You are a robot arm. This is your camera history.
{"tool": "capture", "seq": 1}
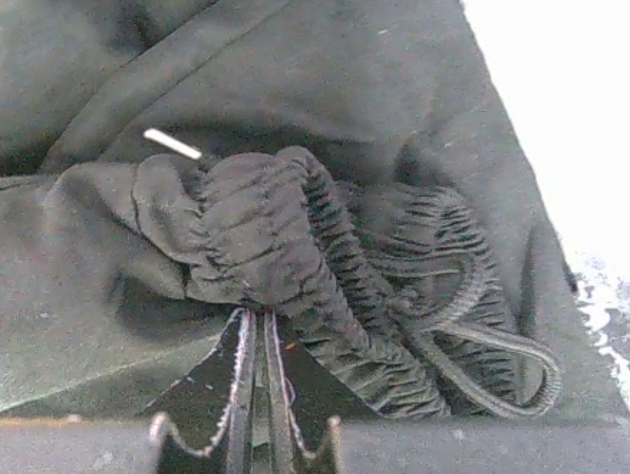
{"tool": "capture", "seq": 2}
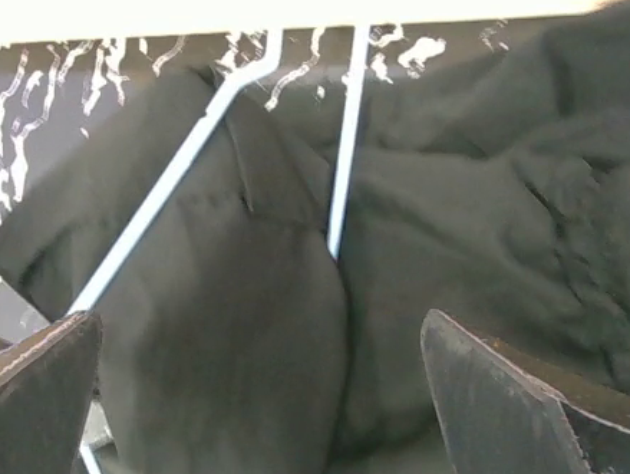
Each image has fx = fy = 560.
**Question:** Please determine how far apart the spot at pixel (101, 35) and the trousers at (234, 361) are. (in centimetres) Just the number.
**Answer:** 27.7

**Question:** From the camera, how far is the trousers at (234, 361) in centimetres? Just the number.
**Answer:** 20.8

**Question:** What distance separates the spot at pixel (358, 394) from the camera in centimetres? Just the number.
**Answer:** 23.8

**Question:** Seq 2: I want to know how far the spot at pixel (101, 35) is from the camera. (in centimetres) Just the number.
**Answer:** 37.7

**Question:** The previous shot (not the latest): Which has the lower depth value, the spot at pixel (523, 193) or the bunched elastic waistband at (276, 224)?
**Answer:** bunched elastic waistband at (276, 224)

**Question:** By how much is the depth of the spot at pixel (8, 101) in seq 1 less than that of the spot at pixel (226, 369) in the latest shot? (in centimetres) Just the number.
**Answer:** 4.0

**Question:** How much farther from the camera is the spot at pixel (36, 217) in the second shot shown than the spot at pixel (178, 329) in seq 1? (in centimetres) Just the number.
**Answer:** 9.9

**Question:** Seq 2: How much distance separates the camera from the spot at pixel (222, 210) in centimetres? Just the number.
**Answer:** 21.6

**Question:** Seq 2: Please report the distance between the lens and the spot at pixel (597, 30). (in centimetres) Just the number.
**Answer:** 25.0

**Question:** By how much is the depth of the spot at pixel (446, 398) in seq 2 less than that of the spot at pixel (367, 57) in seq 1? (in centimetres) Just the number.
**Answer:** 3.7

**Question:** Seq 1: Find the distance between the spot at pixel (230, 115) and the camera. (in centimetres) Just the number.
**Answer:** 17.3

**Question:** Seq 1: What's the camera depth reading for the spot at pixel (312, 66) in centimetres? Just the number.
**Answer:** 16.9

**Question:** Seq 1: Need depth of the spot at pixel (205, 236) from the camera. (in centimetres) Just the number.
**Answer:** 13.8

